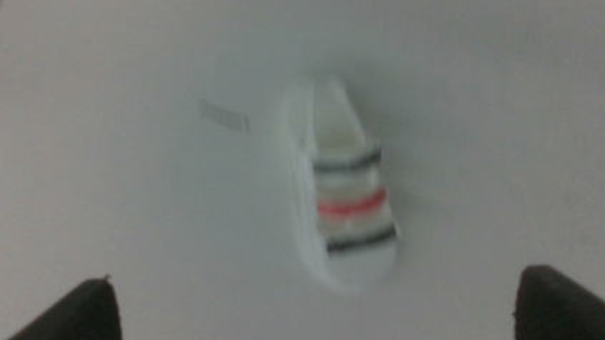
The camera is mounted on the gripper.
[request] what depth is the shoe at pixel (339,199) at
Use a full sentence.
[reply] Measured from the camera, the shoe at pixel (339,199) is 34.1 cm away.
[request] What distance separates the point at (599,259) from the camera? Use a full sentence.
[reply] The camera is separated from the point at (599,259) by 39.3 cm.
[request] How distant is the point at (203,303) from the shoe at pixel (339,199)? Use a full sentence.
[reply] A string stretched from the shoe at pixel (339,199) to the point at (203,303) would measure 9.3 cm.
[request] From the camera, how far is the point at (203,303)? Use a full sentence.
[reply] Seen from the camera, the point at (203,303) lies at a depth of 35.2 cm.
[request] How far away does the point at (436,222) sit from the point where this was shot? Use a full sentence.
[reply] In camera coordinates, the point at (436,222) has a depth of 38.1 cm.
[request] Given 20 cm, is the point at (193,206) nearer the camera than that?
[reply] No.
